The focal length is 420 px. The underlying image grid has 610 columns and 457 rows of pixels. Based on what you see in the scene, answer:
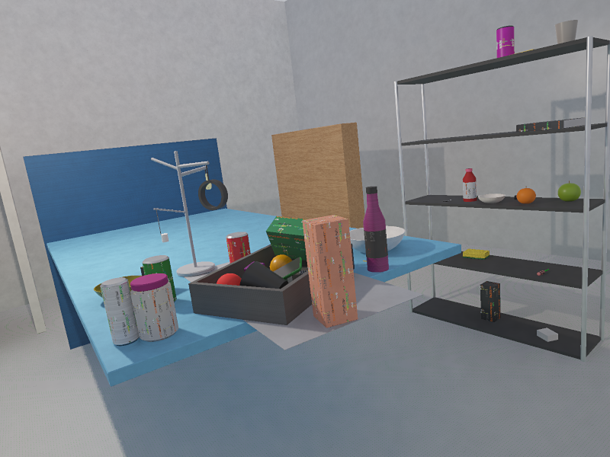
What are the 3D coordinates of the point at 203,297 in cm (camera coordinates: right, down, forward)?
(-23.5, 16.0, 97.1)

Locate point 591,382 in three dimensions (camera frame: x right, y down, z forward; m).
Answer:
(1.056, 0.570, 1.549)

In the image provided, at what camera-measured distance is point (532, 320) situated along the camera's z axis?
6.709ft

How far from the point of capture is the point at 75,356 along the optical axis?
7.411 feet

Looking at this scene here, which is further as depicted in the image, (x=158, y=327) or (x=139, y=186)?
(x=139, y=186)

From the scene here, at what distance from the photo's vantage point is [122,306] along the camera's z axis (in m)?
0.85

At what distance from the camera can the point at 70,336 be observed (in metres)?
2.35

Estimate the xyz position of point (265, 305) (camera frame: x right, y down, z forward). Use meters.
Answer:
(-0.083, 0.164, 0.888)

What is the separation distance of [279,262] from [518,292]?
184.7cm

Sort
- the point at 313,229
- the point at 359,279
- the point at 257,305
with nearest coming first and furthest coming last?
the point at 313,229 → the point at 257,305 → the point at 359,279

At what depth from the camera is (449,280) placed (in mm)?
2736

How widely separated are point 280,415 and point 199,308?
79.2 centimetres

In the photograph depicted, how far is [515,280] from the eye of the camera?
8.555 feet

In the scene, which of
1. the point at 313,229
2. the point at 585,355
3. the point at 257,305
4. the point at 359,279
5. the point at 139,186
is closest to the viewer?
the point at 313,229

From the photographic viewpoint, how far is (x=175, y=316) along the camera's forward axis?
35.39 inches

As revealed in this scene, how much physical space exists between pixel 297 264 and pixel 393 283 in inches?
74.42

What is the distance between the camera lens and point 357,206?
274.3 cm

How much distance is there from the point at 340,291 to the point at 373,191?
0.37 m

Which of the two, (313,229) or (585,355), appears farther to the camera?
(585,355)

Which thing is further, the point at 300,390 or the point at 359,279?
the point at 300,390

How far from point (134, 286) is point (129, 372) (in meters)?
0.17

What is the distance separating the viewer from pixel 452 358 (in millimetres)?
1819

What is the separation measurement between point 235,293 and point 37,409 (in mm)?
1467
